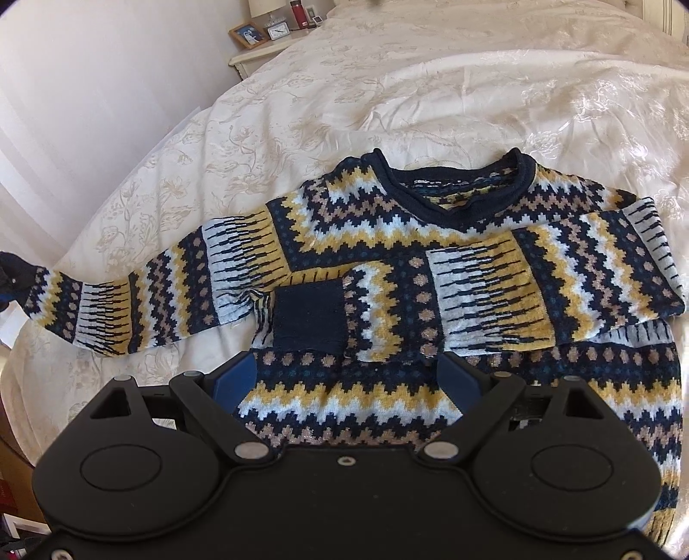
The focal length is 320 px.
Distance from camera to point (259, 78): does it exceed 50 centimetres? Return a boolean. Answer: True
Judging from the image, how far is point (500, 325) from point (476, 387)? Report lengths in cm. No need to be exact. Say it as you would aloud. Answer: Sixteen centimetres
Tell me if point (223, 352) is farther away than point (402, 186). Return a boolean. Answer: False
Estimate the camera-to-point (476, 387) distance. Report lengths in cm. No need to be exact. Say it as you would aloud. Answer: Nine centimetres
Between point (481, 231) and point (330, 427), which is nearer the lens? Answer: Point (330, 427)
